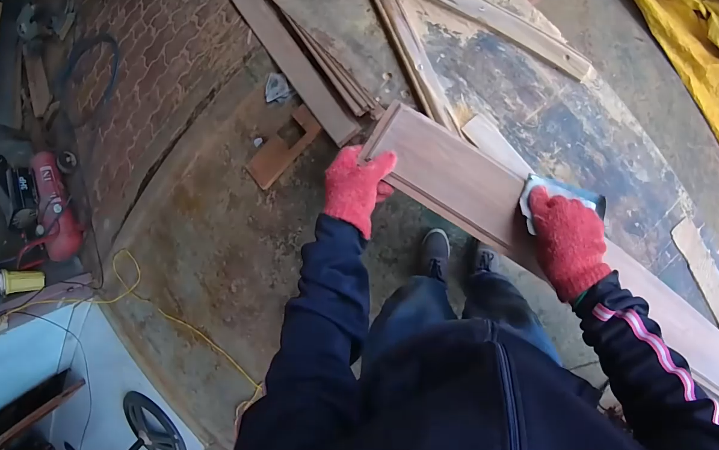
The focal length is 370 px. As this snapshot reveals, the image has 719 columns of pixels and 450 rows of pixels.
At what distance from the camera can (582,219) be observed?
14.85 inches

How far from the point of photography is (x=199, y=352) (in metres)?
1.51

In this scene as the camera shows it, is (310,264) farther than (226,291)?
No

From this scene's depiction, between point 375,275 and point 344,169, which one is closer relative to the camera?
point 344,169

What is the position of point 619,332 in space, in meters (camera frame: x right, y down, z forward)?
(0.281, 0.120, 0.321)

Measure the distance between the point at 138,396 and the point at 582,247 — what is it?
2008 millimetres

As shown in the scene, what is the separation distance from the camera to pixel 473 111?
470 millimetres

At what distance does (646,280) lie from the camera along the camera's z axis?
0.42 meters

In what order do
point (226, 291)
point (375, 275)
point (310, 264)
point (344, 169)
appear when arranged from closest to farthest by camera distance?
point (310, 264) < point (344, 169) < point (375, 275) < point (226, 291)

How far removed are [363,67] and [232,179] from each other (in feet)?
3.28

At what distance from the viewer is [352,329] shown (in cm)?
38.6

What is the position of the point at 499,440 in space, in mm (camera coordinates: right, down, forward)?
(80, 133, 188)

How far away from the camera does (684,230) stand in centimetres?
41.3

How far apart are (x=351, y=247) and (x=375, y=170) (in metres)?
0.10

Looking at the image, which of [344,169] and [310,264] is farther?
[344,169]

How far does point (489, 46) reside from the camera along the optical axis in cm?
45.5

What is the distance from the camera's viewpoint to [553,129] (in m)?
0.45

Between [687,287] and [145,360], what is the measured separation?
202.1 cm

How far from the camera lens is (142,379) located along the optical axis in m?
1.50

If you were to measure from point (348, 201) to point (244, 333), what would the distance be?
1209 mm

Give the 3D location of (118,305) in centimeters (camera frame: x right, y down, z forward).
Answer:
(-123.3, 36.1, 153.4)

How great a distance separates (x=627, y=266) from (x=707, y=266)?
0.19 m

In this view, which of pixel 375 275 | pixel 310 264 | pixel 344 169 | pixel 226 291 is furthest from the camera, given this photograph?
pixel 226 291
